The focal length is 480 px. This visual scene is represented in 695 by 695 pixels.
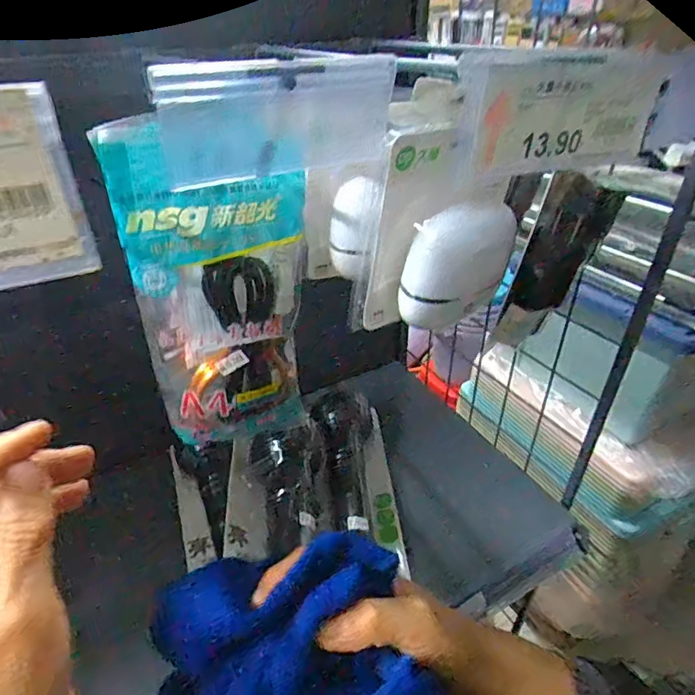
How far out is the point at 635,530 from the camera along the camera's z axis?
1.18 m

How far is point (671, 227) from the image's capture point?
0.38m

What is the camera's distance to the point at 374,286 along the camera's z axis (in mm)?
276

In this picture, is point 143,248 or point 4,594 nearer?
point 4,594

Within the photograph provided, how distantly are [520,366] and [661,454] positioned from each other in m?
0.97

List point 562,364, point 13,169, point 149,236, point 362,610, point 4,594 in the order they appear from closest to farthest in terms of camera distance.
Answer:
point 13,169
point 4,594
point 362,610
point 149,236
point 562,364

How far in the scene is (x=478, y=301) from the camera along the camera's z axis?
28.6 centimetres

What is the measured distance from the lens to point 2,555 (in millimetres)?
184

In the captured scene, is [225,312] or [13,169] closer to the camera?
[13,169]

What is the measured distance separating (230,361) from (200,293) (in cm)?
5.2

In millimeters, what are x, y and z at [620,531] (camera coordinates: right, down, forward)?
(692, 466, 1221)

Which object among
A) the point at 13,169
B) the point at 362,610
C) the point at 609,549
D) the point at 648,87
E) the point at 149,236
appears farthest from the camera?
the point at 609,549

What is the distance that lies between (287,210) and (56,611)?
0.779 feet

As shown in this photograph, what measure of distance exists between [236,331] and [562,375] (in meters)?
0.36

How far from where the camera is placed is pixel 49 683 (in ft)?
0.60

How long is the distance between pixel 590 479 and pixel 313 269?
1191 mm

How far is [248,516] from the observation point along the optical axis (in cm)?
47.4

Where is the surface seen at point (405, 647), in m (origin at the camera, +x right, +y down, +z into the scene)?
(0.029, 0.149, 0.240)

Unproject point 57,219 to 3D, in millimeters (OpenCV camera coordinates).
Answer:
(-71, -31, 118)

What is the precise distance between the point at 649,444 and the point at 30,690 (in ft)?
4.74

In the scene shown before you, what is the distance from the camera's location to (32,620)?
17.8cm

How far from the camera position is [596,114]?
19.8cm

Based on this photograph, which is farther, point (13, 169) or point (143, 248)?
point (143, 248)
